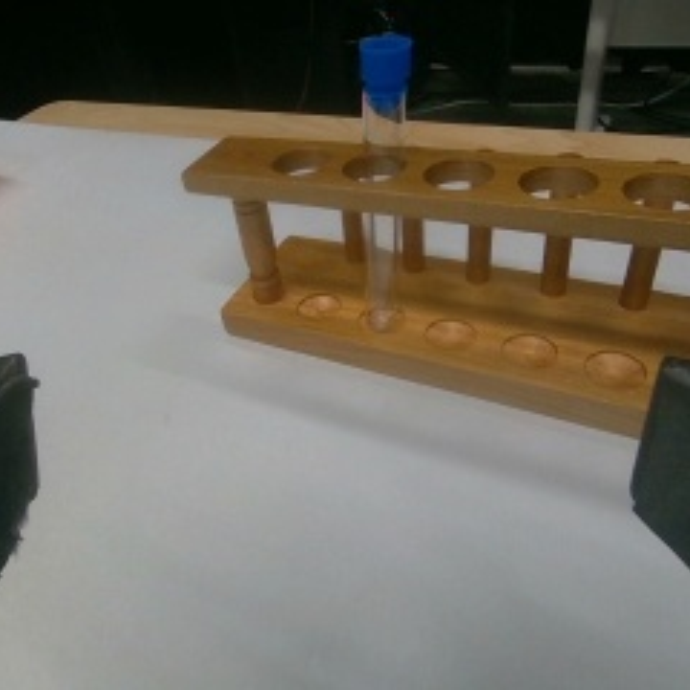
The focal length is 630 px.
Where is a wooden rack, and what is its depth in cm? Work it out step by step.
Position in the image: (541, 340)
Opposite edges: (525, 406), (540, 157)
Apparent size = sqrt((540 - 525)**2 + (406 - 157)**2) = 249 px
Actual size ~ 8.9 cm
Distance from the camera = focal length * actual size / apparent size = 630 * 8.9 / 249 = 22.5 cm
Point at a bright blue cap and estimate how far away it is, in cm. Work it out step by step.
Position in the image: (383, 50)
Opposite edges: (360, 66), (409, 66)
Apparent size = 409 - 360 = 49 px
Actual size ~ 1.5 cm
Distance from the camera = focal length * actual size / apparent size = 630 * 1.5 / 49 = 19.3 cm
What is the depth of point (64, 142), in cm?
54.3
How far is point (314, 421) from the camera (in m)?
0.25
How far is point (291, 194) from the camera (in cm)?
22.5
